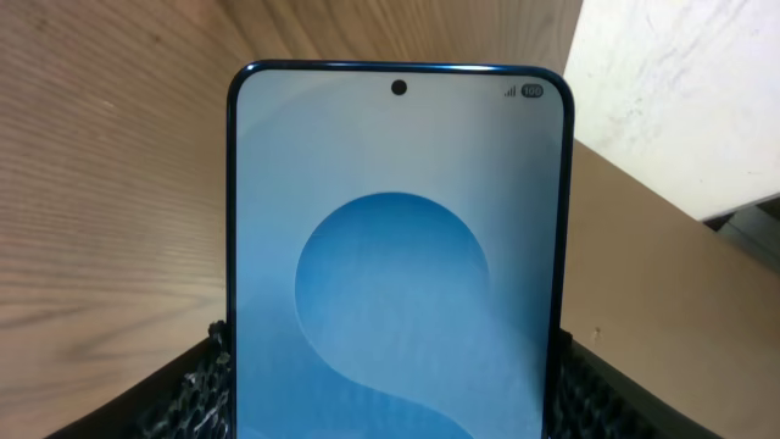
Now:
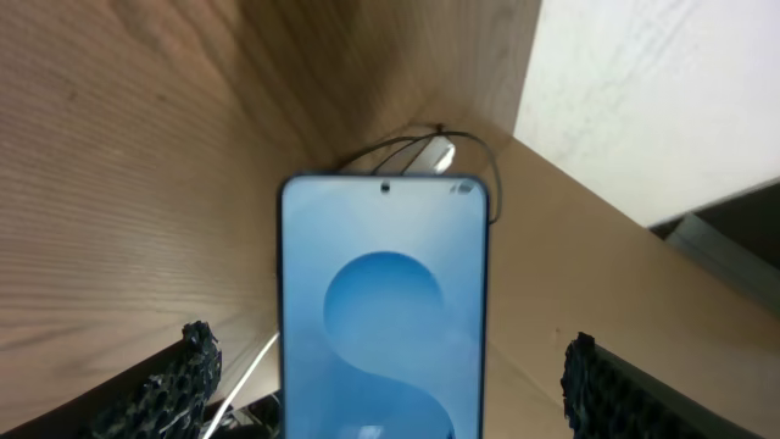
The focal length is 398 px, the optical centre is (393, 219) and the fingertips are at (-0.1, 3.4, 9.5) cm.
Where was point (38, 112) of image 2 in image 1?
[3, 44]
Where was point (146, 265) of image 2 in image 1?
[152, 242]
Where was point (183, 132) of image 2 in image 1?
[184, 84]
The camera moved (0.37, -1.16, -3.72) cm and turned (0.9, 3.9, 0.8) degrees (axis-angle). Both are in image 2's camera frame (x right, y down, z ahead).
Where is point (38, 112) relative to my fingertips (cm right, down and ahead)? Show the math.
In image 1: (3, 44)
Lens distortion: small
With the camera's turn undone = (3, 44) rotated by (-0.9, -3.9, -0.8) degrees = (-54, 45)
Shift in x = -54 - 38 = -92 px
Pixels from centre = -54 - 393 = -447 px
Depth = (focal length * move right - pixels from centre * move ahead) / shift = (398 * 0.37 - (-447) * (-3.72)) / (-92) = (147.26 - 1662.84) / (-92) = -1515.58 / (-92) = 16.5 cm
Right of the camera ≈ -15.0 cm
Down from the camera ≈ -4.5 cm
Offset = (right, down, depth) - fingertips = (-15.0, -4.5, 16.5) - (-0.1, 3.4, 9.5) = (-14.9, -7.9, 7.0) cm
Would the fingertips close on that exact spot? no
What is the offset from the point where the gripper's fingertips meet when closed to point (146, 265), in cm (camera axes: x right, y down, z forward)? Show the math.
In image 1: (152, 242)
Lens distortion: small
With the camera's turn undone = (152, 242) rotated by (-0.9, -3.9, -0.8) degrees = (113, 253)
Shift in x = 113 - 146 = -33 px
Pixels from centre = 113 - 393 = -280 px
Depth = (focal length * move right - pixels from centre * move ahead) / shift = (398 * 0.37 - (-280) * (-3.72)) / (-33) = (147.26 - 1041.6) / (-33) = -894.34 / (-33) = 27.1 cm
Right of the camera ≈ -17.0 cm
Down from the camera ≈ 3.2 cm
Offset = (right, down, depth) - fingertips = (-17.0, 3.2, 27.1) - (-0.1, 3.4, 9.5) = (-16.9, -0.2, 17.6) cm
Would the fingertips close on that exact spot? no
